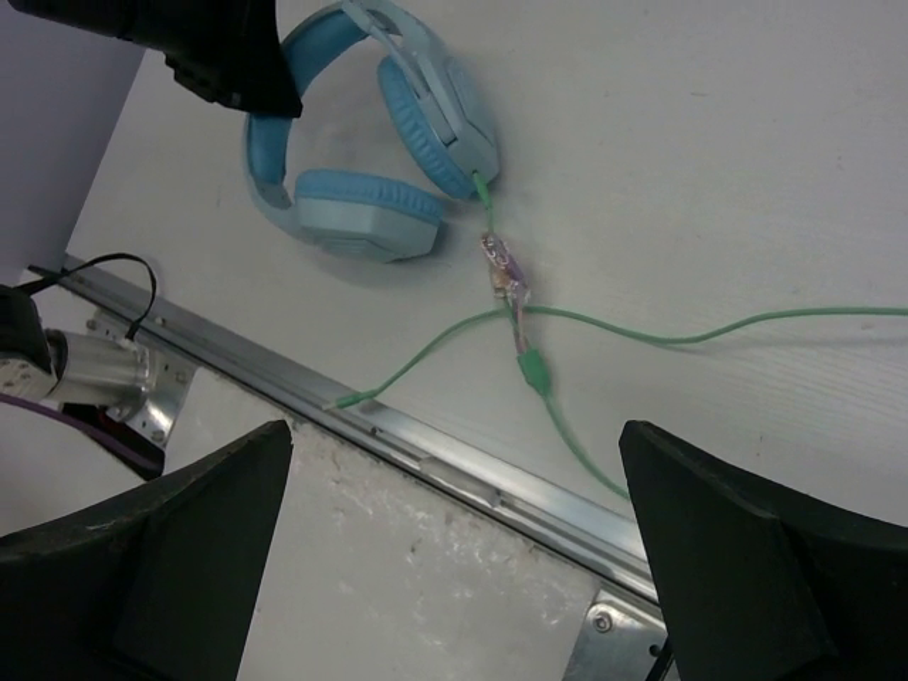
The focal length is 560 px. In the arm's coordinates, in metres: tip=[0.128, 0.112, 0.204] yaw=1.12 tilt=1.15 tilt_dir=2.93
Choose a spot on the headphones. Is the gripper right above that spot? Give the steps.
Headphones: at (363, 216)
Spot straight below the gripper: (627, 460)
Gap right in the picture: about -0.139 m
Gap up in the picture: about 0.159 m
Picture right, in the arm's axes = (cos(yaw), sin(yaw)) = (cos(1.12), sin(1.12)) = (0.436, 0.900)
Picture up, in the arm's axes = (-sin(yaw), cos(yaw)) = (-0.900, 0.436)
Move = gap right * picture right + gap up * picture up = -0.139 * (0.436, 0.900) + 0.159 * (-0.900, 0.436) = (-0.204, -0.056) m
Target = tip + move = (0.128, 0.112) + (-0.204, -0.056) = (-0.076, 0.056) m
Length of the move = sqrt((-0.204)^2 + (-0.056)^2) = 0.212 m
Lined up (within 0.02 m)? 0.212 >= 0.02, so no
